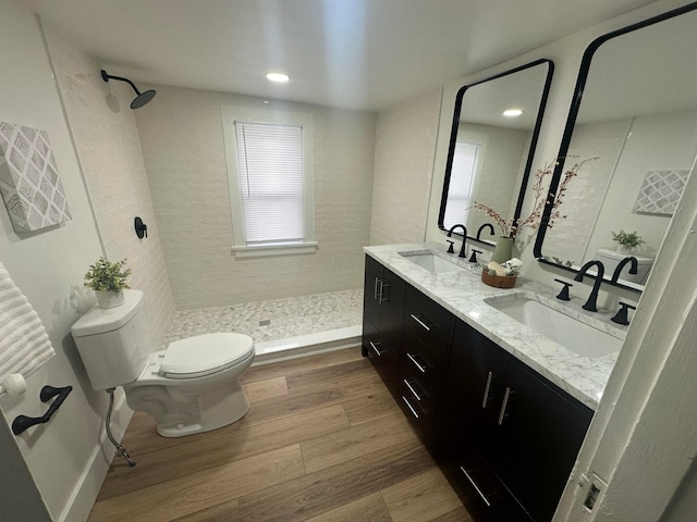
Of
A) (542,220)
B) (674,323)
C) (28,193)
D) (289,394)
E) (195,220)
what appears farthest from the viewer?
(195,220)

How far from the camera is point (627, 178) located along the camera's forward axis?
3.61 ft

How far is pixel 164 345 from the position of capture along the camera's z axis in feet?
7.71

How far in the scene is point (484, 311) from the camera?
1.17 metres

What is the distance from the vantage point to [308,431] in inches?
64.6

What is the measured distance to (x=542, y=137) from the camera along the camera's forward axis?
141cm

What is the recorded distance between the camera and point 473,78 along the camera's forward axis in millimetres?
1767

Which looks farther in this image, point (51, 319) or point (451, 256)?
point (451, 256)

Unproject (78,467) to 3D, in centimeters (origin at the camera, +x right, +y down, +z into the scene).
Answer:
(-121, 93, 123)

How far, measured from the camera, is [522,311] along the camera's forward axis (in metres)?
1.38

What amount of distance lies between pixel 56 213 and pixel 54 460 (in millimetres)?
1014

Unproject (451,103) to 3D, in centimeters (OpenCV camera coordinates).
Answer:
(73, -112, 194)

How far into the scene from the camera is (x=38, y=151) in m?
1.13

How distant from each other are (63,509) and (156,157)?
7.66 feet

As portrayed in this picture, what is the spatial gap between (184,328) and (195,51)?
223cm

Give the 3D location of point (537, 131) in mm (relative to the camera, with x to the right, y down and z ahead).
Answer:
(983, -677, 1420)

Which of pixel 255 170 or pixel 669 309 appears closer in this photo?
pixel 669 309

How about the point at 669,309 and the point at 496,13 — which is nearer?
the point at 669,309

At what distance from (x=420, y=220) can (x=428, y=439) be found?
1.61 meters

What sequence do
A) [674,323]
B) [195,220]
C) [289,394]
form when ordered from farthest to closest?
[195,220]
[289,394]
[674,323]

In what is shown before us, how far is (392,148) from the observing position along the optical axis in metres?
2.70

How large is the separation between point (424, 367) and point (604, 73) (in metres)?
1.54

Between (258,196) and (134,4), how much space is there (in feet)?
5.57
